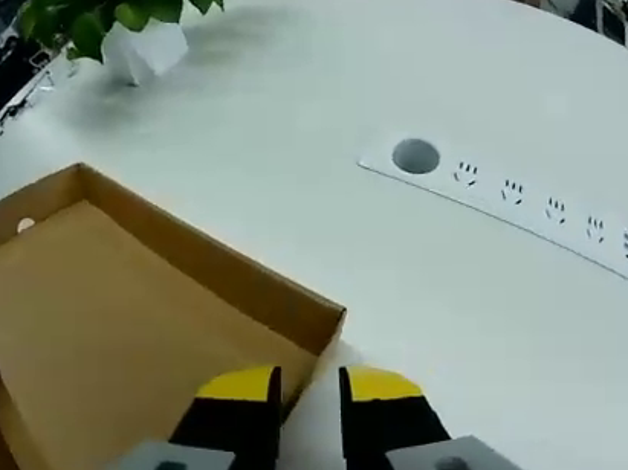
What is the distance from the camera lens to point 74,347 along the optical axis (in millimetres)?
162

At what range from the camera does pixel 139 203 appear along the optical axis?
0.214 m

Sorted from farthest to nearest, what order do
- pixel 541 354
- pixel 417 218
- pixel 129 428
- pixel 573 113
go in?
pixel 573 113
pixel 417 218
pixel 541 354
pixel 129 428

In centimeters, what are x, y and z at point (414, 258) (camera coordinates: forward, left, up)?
(21.0, -6.8, -1.6)

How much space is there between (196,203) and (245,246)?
0.071 metres

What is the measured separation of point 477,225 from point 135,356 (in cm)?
24.8

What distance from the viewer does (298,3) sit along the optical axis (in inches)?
20.31

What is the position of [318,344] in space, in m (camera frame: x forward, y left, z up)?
(0.172, -0.003, -0.061)

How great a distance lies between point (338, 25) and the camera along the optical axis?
0.425m

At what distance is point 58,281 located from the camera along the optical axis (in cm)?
19.8

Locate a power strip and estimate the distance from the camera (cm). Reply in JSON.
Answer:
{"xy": [514, 205], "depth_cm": 21.6}

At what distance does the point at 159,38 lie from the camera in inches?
15.66

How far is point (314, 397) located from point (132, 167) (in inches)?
12.07

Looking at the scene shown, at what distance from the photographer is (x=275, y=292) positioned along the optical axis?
17.1 cm

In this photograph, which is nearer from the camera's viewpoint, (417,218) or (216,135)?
(417,218)

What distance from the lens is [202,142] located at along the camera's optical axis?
31.5 centimetres

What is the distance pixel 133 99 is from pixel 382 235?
17.22 inches

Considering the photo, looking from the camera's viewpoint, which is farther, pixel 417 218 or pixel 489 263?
pixel 417 218
